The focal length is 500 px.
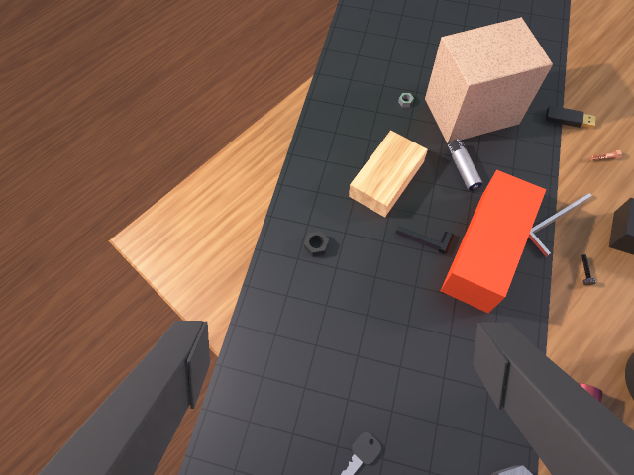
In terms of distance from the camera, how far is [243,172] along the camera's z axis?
0.478 m

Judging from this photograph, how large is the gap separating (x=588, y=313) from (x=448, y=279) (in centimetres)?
12.6

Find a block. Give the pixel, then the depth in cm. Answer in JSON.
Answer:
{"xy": [493, 241], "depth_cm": 39.5}

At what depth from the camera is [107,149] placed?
1.383 m

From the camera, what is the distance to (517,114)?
1.561 ft

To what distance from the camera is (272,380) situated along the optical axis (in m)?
0.396

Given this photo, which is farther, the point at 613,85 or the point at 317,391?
the point at 613,85

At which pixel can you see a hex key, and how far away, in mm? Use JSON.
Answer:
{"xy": [428, 240], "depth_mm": 436}

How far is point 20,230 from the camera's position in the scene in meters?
1.285

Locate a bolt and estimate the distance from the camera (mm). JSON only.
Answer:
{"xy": [587, 273], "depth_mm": 422}

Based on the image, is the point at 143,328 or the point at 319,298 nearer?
the point at 319,298

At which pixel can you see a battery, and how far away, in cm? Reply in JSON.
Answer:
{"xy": [465, 164], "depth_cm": 46.0}

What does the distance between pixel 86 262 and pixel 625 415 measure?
118.6 centimetres

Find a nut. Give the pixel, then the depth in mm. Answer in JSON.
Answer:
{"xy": [316, 237], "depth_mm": 441}

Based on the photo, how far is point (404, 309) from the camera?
418 mm

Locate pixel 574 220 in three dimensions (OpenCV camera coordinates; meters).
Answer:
(0.232, -0.016, 0.450)

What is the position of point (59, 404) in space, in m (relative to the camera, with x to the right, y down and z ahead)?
(-0.569, 0.370, 1.102)

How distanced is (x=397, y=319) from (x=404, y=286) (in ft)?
0.097

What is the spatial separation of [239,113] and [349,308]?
111.9cm

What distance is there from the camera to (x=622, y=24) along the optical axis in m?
0.548

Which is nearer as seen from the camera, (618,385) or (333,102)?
(618,385)

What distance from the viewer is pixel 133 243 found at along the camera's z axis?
0.449m
